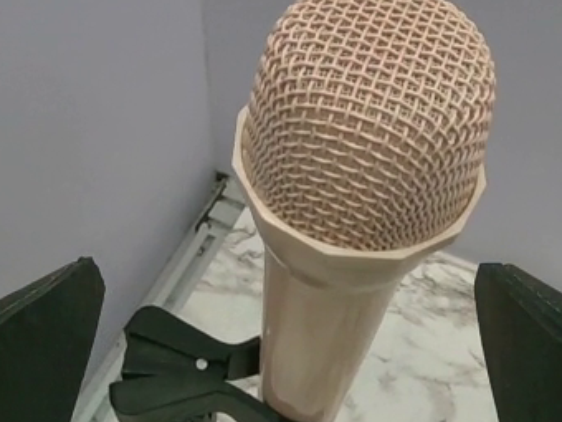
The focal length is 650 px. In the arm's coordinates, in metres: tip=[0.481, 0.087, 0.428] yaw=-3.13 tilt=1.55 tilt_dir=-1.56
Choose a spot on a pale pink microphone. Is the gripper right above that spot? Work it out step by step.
Pale pink microphone: pixel (366, 121)
Where the gripper would land: (292, 281)
Error right in the picture ~ 0.007 m
Error up in the picture ~ -0.006 m (as if seen from straight overhead; perspective puts the point's pixel above the landing spot)
Picture right, in the arm's axes = (cos(yaw), sin(yaw)) = (cos(-3.13), sin(-3.13)) = (-1.000, -0.012)
Picture up, in the arm's axes = (-sin(yaw), cos(yaw)) = (0.012, -1.000)
Move = error right * picture right + error up * picture up = 0.007 * (-1.000, -0.012) + (-0.006) * (0.012, -1.000) = (-0.007, 0.006) m
New position = tip + move = (0.481, 0.087) + (-0.007, 0.006) = (0.474, 0.093) m
Distance to move = sqrt((-0.007)**2 + 0.006**2) = 0.009 m
Lined up (within 0.02 m)? 0.009 < 0.02, so yes
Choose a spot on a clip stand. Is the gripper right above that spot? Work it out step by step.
Clip stand: pixel (167, 373)
Where the gripper would land: (292, 281)
Error right in the picture ~ -0.038 m
Error up in the picture ~ 0.015 m (as if seen from straight overhead; perspective puts the point's pixel below the landing spot)
Picture right, in the arm's axes = (cos(yaw), sin(yaw)) = (cos(-3.13), sin(-3.13)) = (-1.000, -0.012)
Picture up, in the arm's axes = (-sin(yaw), cos(yaw)) = (0.012, -1.000)
Move = error right * picture right + error up * picture up = -0.038 * (-1.000, -0.012) + 0.015 * (0.012, -1.000) = (0.038, -0.015) m
New position = tip + move = (0.481, 0.087) + (0.038, -0.015) = (0.519, 0.072) m
Distance to move = sqrt(0.038**2 + (-0.015)**2) = 0.041 m
Lined up (within 0.02 m)? 0.041 >= 0.02, so no
